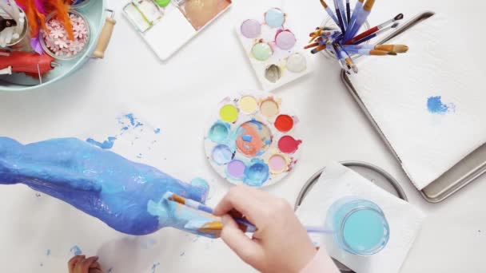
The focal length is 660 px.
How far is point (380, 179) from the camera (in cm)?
110.9
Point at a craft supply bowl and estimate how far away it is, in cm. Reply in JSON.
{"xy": [65, 57], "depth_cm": 108.4}
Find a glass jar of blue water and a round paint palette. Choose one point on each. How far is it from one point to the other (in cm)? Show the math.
Glass jar of blue water: at (358, 226), depth ~ 103.7 cm
Round paint palette: at (252, 140), depth ~ 111.4 cm
Gap across the image ~ 21.2 cm
Depth gap = 111.4 - 103.7 = 7.7 cm
Straight-line distance = sqrt(gap across the image**2 + depth gap**2) = sqrt(21.2**2 + 7.7**2) = 22.6 cm
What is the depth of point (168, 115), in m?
1.122
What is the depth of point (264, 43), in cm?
110.9
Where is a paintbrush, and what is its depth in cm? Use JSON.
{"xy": [219, 223], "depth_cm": 90.1}
